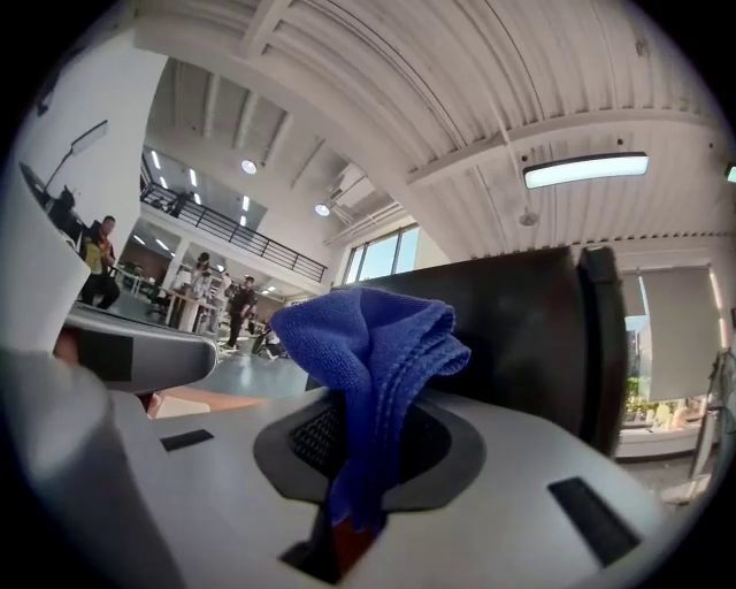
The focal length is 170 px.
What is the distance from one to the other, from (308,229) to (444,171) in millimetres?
6405

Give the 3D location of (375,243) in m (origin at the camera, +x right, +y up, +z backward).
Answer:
(0.067, 1.971, -6.187)

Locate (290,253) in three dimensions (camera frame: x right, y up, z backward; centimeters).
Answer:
(-323.9, 170.3, -630.0)

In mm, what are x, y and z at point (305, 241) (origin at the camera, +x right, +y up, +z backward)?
(-2775, 2292, -6632)

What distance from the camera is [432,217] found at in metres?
1.946

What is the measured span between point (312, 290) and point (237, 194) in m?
4.710

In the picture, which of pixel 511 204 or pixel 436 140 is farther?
pixel 511 204

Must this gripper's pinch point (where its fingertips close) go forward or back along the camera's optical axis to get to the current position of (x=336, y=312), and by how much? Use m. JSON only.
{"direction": "back", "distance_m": 0.024}

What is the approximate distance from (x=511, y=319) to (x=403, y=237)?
5.497 meters

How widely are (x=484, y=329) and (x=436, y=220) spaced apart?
222.5 centimetres

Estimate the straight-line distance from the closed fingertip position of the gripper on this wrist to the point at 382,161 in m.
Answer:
1.860

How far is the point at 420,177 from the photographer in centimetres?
151.1

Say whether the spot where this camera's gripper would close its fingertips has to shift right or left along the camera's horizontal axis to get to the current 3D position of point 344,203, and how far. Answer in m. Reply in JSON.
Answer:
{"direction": "left", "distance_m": 0.988}

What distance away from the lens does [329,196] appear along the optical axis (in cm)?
488.3

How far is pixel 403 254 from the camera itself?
194.83 inches

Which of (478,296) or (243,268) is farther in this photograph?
(243,268)

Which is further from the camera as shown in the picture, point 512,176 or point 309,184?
point 309,184

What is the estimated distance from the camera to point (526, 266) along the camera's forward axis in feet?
0.360

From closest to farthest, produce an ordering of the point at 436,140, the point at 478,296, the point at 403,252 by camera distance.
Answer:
the point at 478,296, the point at 436,140, the point at 403,252

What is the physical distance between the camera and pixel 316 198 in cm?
619.6

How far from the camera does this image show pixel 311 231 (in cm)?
669.2

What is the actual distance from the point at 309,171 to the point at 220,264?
4793 millimetres

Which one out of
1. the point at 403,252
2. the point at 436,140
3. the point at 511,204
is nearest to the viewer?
the point at 436,140

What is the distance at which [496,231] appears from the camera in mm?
2101

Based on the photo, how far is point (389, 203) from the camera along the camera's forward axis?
4912mm

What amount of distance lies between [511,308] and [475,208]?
7.835 ft

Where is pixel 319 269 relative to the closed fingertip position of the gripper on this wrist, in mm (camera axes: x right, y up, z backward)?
(-2348, 1246, -7184)
